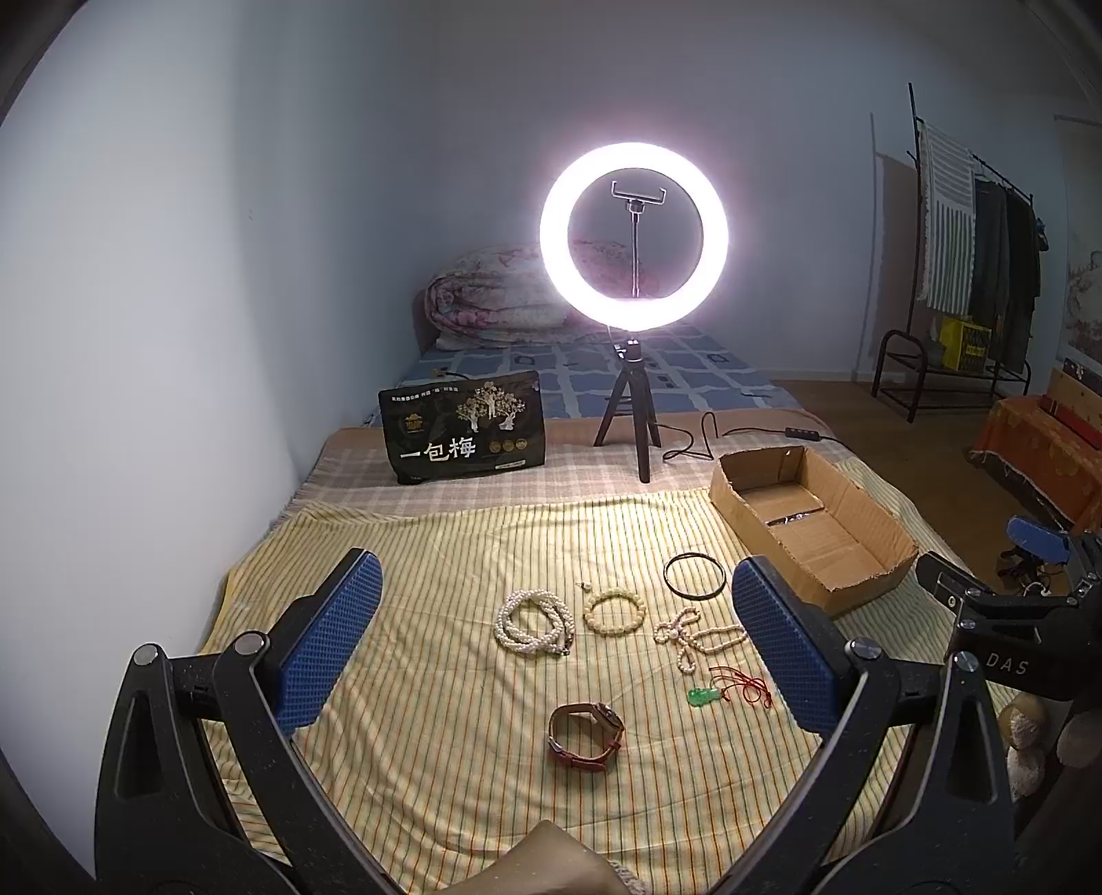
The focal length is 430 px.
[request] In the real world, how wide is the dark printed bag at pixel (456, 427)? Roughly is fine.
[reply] 14 cm.
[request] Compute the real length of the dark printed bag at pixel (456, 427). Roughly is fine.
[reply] 24 cm.
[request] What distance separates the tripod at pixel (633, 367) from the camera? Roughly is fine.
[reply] 61 cm.
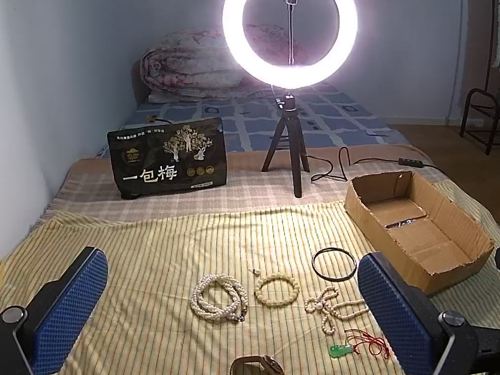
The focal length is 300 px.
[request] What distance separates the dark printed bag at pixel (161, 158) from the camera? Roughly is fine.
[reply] 61 cm.
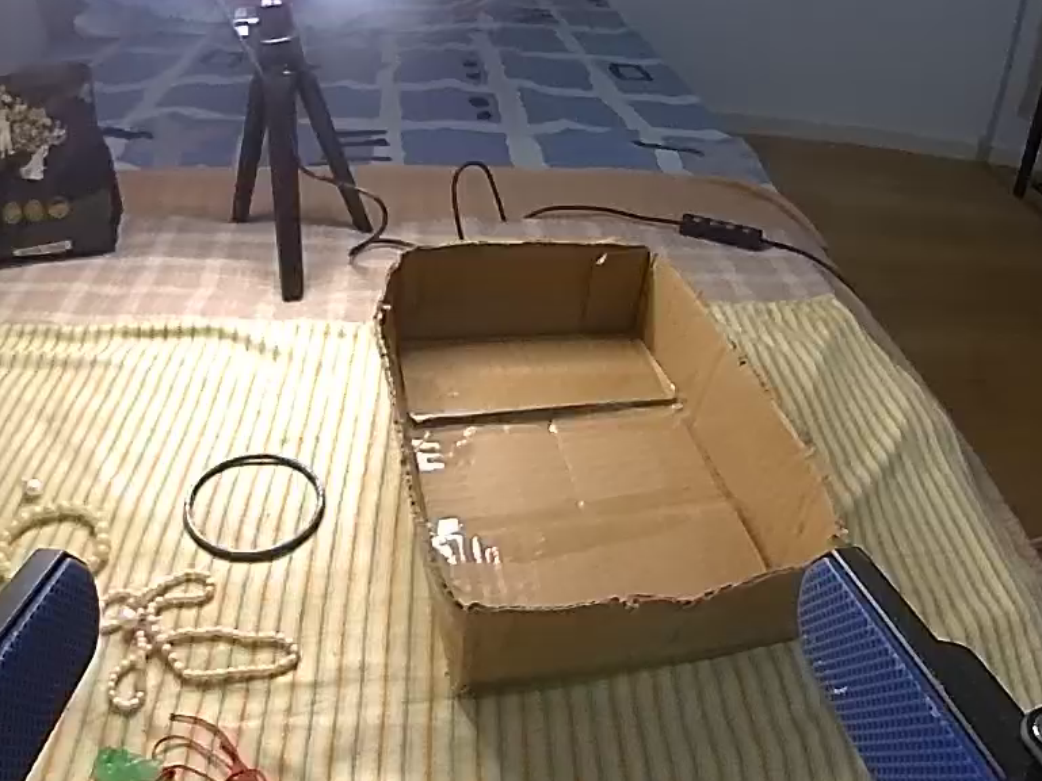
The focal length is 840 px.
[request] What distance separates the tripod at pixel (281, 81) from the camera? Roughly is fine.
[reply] 55 cm.
